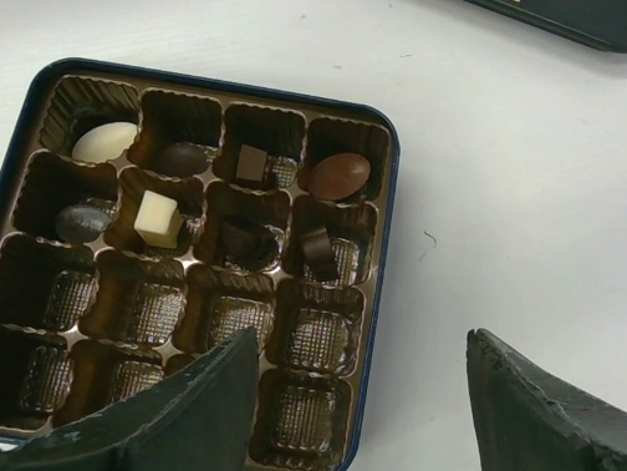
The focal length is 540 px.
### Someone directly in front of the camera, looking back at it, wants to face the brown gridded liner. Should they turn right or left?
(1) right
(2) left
1

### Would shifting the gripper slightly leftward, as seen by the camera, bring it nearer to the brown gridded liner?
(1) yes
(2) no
1

